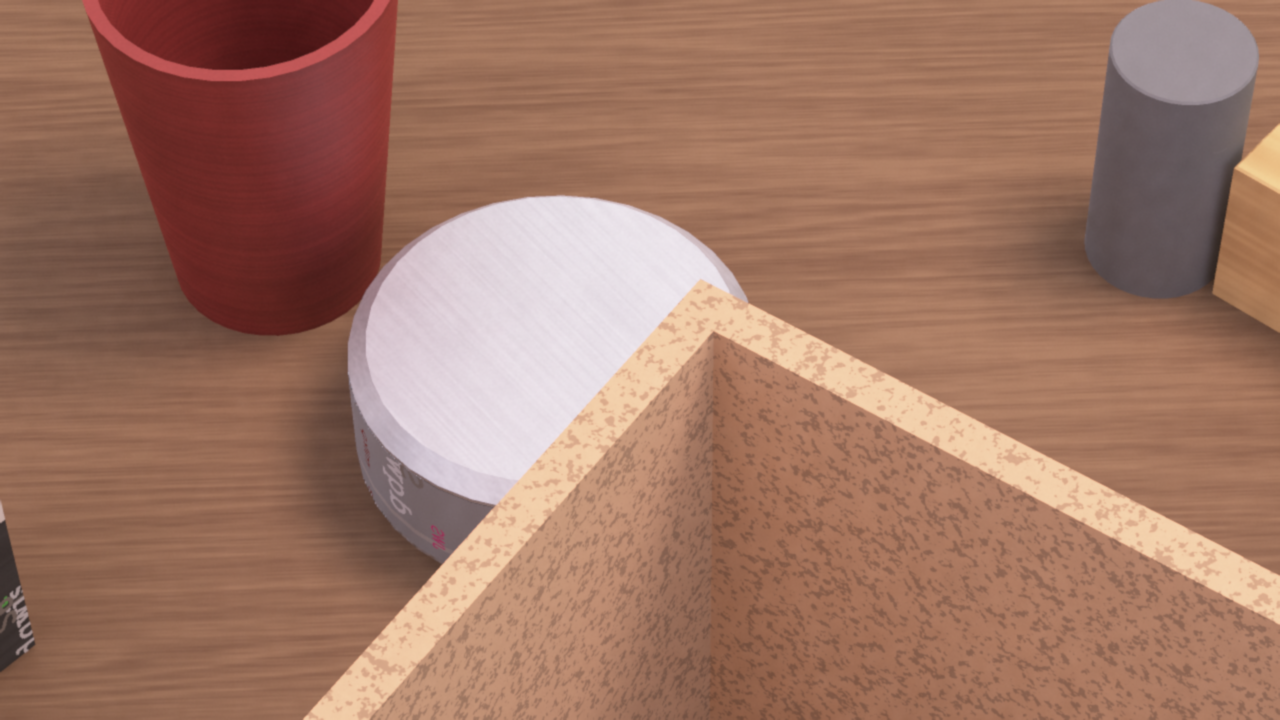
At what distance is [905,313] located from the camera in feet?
2.567

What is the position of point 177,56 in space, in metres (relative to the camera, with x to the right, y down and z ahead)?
(-0.100, -0.066, 0.769)

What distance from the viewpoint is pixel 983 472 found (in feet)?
1.561

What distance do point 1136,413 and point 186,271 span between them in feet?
0.680

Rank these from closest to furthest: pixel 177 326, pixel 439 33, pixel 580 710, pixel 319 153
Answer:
pixel 580 710
pixel 319 153
pixel 177 326
pixel 439 33

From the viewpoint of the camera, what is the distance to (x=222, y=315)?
2.552 ft

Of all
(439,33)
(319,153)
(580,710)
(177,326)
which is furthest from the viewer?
(439,33)

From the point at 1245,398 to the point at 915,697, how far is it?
0.859 feet

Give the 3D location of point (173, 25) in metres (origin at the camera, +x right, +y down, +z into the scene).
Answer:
(-0.100, -0.072, 0.764)

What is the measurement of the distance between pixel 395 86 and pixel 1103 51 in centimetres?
16.6

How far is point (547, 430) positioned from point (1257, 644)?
0.273 metres

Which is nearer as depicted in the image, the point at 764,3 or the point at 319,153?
the point at 319,153

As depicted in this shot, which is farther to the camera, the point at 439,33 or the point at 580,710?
the point at 439,33

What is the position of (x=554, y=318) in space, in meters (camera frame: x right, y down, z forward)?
(-0.018, -0.009, 0.736)

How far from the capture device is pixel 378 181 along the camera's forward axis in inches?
30.00

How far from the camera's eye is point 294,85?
2.329 feet

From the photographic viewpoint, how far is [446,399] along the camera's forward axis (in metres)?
0.723

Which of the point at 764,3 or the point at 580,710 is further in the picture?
the point at 764,3

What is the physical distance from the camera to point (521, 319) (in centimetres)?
73.6

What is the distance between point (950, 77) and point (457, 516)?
0.183 m

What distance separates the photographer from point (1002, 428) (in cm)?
76.2

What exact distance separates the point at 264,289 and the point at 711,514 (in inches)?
10.27

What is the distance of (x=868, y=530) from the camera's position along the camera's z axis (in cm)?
50.2
